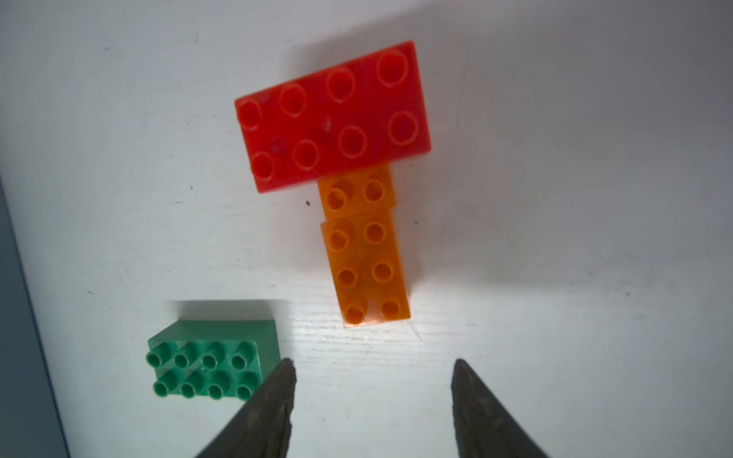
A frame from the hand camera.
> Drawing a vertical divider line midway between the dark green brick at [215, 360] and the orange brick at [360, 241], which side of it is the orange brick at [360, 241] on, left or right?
right
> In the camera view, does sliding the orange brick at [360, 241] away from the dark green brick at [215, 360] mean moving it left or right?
right
